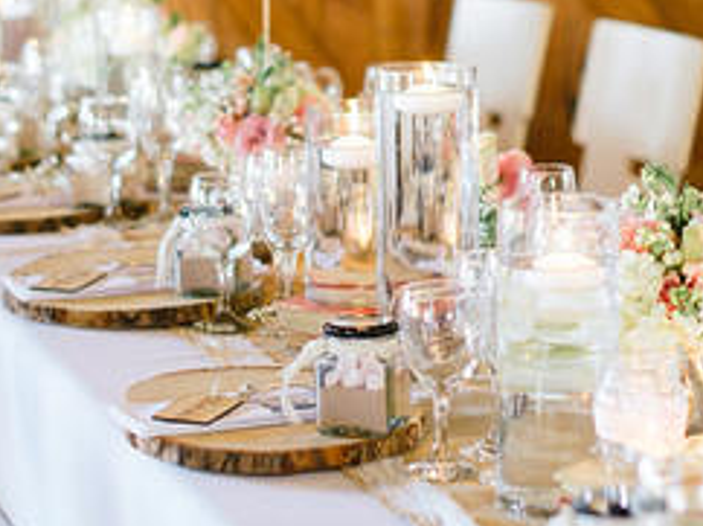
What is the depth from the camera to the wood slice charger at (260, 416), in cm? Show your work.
Opposite edges: (124, 424), (417, 426)
Real size across the view ≈ 33.0 cm
Apparent size = sqrt((417 - 124)^2 + (426 - 424)^2) = 293 px
Focal length ≈ 2130 px
Distance from the camera = focal length * real size / apparent size = 2130 * 33.0 / 293 = 239.9 cm
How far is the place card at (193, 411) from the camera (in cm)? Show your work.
Opposite edges: (150, 413), (246, 403)
Real size across the view ≈ 11.5 cm
Apparent size = sqrt((246 - 150)^2 + (413 - 403)^2) = 97 px
Distance from the camera = focal length * real size / apparent size = 2130 * 11.5 / 97 = 252.5 cm
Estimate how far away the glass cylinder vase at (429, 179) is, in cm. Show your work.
Opposite edges: (421, 60), (437, 277)
Real size across the view ≈ 29.4 cm
Apparent size = sqrt((437 - 421)^2 + (277 - 60)^2) = 218 px
Distance from the camera = focal length * real size / apparent size = 2130 * 29.4 / 218 = 287.3 cm
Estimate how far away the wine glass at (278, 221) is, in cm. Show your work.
Opposite edges: (276, 147), (286, 297)
Real size across the view ≈ 22.1 cm
Apparent size = sqrt((286 - 276)^2 + (297 - 147)^2) = 150 px
Distance from the camera = focal length * real size / apparent size = 2130 * 22.1 / 150 = 313.8 cm
